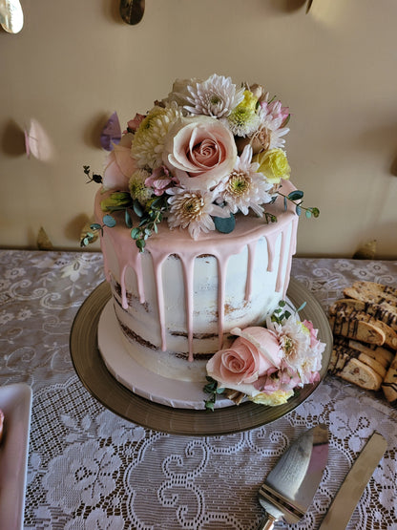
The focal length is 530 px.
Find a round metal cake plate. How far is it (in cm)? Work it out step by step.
Location: (173, 415)
Edges: (77, 373), (322, 379)
Size in the image = sqrt((322 - 77)^2 + (379 - 373)^2) = 245 px
Physical size: about 27.2 cm
Depth = focal length * physical size / size in the image = 530 * 27.2 / 245 = 58.8 cm
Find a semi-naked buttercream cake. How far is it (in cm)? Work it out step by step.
Location: (206, 241)
Edges: (183, 80), (226, 387)
Size in the image = sqrt((226 - 183)^2 + (387 - 80)^2) = 310 px
Physical size: about 30.9 cm
Depth = focal length * physical size / size in the image = 530 * 30.9 / 310 = 52.8 cm
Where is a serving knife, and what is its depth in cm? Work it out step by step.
Location: (354, 484)
Edges: (329, 529), (382, 435)
Size in the image = sqrt((382 - 329)^2 + (529 - 435)^2) = 108 px
Physical size: about 11.7 cm
Depth = focal length * physical size / size in the image = 530 * 11.7 / 108 = 57.4 cm
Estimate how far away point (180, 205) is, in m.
0.504
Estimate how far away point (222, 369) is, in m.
0.547
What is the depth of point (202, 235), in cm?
51.5
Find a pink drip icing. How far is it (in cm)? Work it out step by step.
Location: (187, 263)
Edges: (105, 272), (294, 249)
Size in the image = sqrt((294 - 105)^2 + (272 - 249)^2) = 190 px
Physical size: about 18.3 cm
Depth = focal length * physical size / size in the image = 530 * 18.3 / 190 = 51.0 cm
